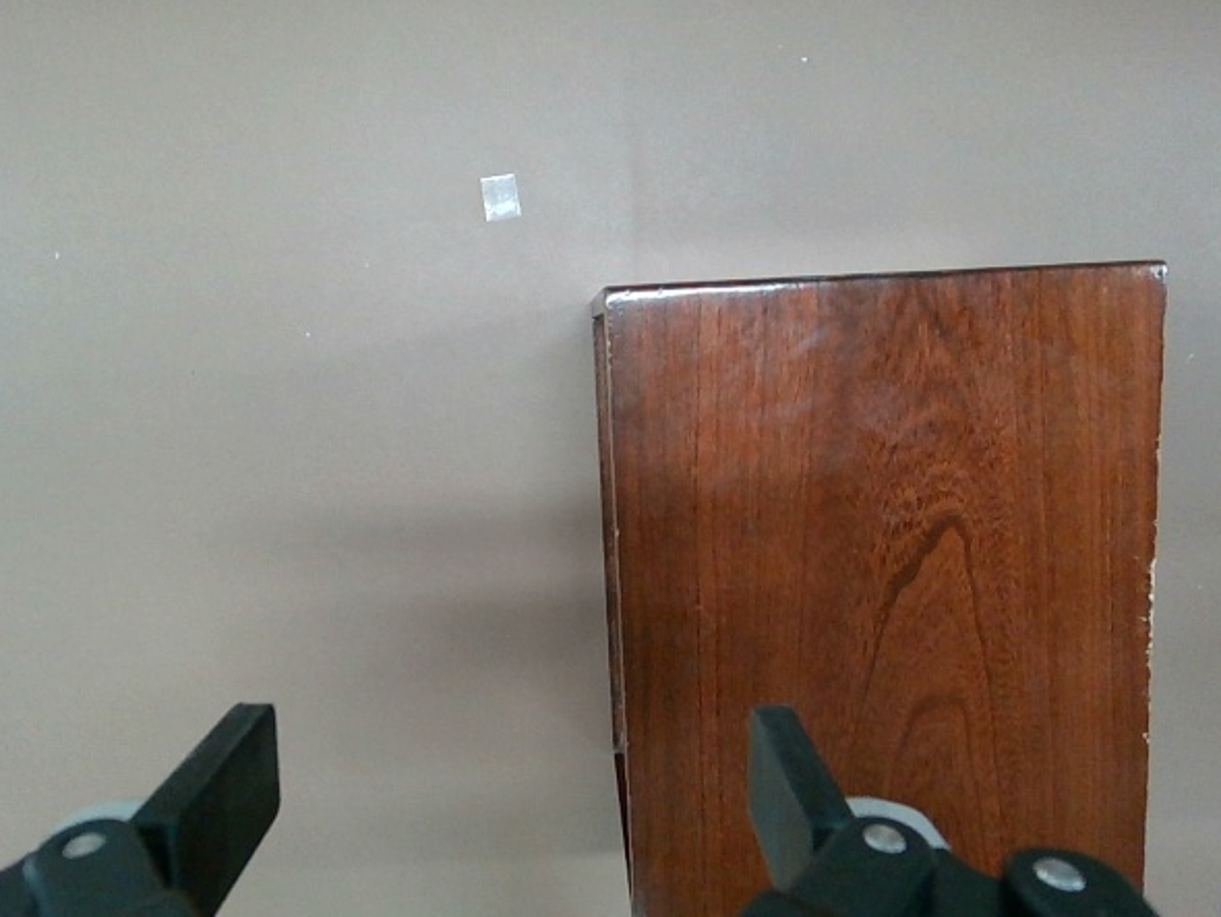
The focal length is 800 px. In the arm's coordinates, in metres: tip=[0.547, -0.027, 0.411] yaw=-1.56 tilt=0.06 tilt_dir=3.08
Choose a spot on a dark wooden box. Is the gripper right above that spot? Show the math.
Dark wooden box: pixel (878, 566)
Spot straight below the gripper: (553, 430)
Gap right in the picture ≈ 0.156 m
Gap up in the picture ≈ -0.035 m
Picture right, in the arm's axes = (cos(yaw), sin(yaw)) = (cos(-1.56), sin(-1.56)) = (0.011, -1.000)
Picture up, in the arm's axes = (-sin(yaw), cos(yaw)) = (1.000, 0.011)
Move = gap right * picture right + gap up * picture up = 0.156 * (0.011, -1.000) + (-0.035) * (1.000, 0.011) = (-0.033, -0.156) m
Goal = tip + move = (0.547, -0.027) + (-0.033, -0.156) = (0.514, -0.183) m
Length of the move = sqrt((-0.033)^2 + (-0.156)^2) = 0.159 m
Lined up (within 0.02 m)? 0.159 >= 0.02, so no
